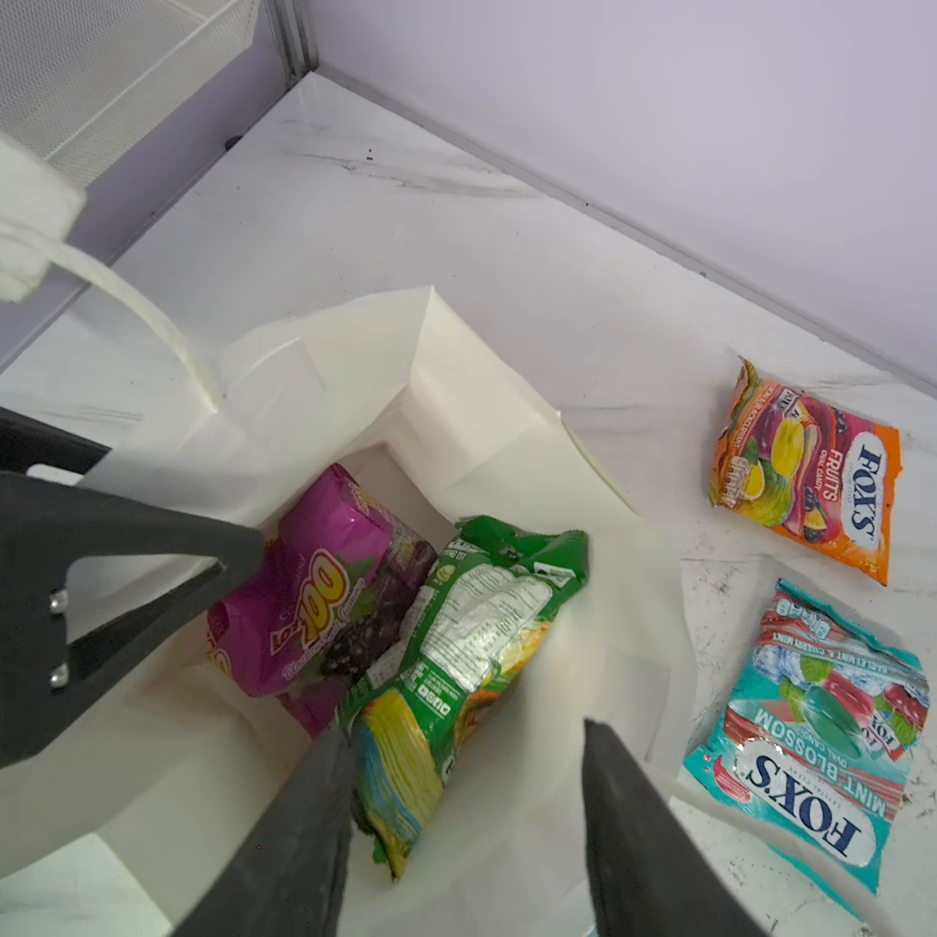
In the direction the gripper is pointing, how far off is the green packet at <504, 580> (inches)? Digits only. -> 5.2
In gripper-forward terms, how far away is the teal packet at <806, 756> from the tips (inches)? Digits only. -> 6.6
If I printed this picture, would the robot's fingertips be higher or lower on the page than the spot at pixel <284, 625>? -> lower
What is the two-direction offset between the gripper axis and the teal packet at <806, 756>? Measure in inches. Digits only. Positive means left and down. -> (-9.3, 9.6)
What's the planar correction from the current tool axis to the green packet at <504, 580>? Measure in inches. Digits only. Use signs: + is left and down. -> (-0.9, 2.9)
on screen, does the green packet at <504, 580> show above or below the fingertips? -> above
